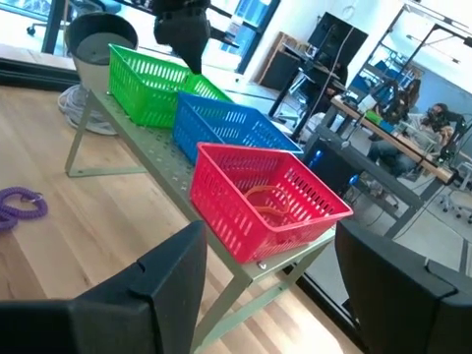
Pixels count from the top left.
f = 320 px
Q: How far does the red basket at pixel (235, 168) sit to either side of the jaws, in inches?
A: 1 inch left
Q: What lateral correction lines the TCP up with the small pale green stand at pixel (163, 160), in inches?
A: 4 inches left
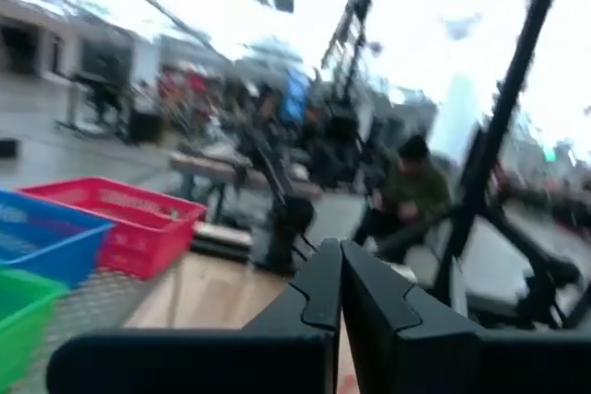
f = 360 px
Q: How far does the green basket at pixel (4, 299) sit to either side of the jaws, in inches?
A: 8 inches left
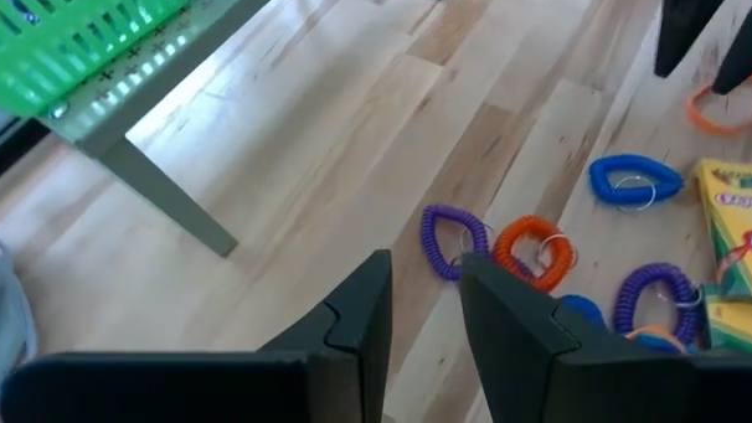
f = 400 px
Q: How far does the yellow crayon box at pixel (737, 185) sit to either side of the jaws, in inches?
A: 8 inches right
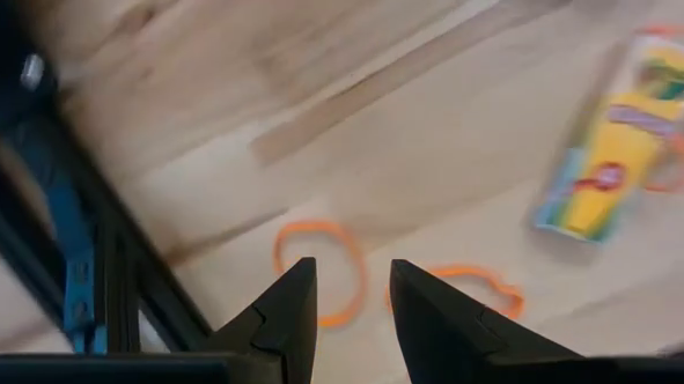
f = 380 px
Q: How far does the yellow crayon pack at pixel (629, 132) sit to either side of the jaws, in inches?
A: 5 inches right
